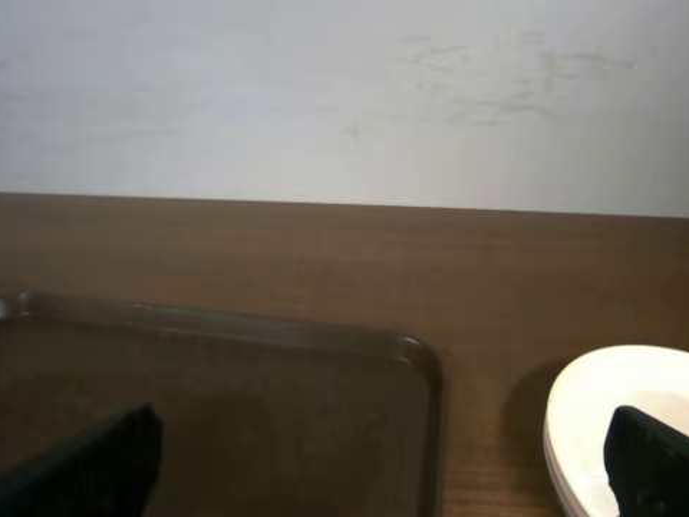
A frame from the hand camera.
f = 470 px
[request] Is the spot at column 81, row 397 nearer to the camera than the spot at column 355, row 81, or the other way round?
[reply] spot at column 81, row 397
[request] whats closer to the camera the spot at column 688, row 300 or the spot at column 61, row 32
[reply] spot at column 688, row 300
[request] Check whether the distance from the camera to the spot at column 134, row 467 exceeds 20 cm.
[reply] No.
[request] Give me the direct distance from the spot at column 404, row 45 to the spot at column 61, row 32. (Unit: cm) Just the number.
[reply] 41.4
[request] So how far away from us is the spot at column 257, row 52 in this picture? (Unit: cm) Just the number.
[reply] 56.2
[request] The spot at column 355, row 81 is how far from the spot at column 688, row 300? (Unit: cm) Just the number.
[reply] 43.0
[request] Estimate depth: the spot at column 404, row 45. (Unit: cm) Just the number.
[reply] 53.5
